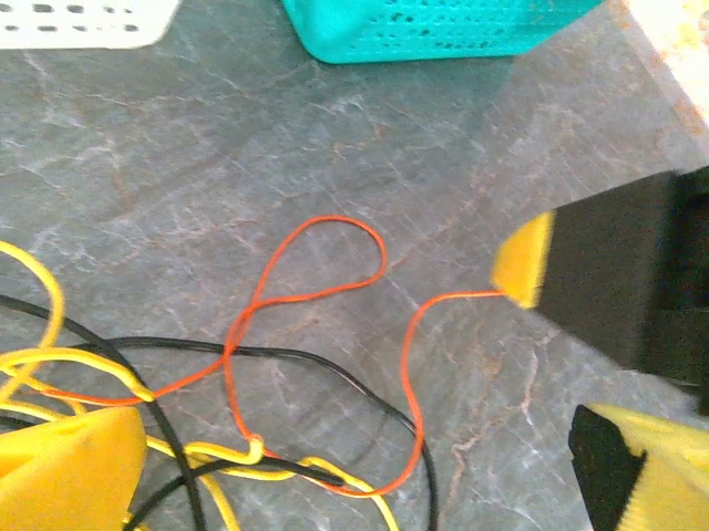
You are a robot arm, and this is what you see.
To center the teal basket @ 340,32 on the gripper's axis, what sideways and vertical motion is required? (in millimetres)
left by 8 millimetres, then up by 83 millimetres
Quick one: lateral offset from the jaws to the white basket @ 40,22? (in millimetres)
left by 122 millimetres
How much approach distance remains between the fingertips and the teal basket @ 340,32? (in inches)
about 7.2 inches
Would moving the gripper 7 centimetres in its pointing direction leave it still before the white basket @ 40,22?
yes
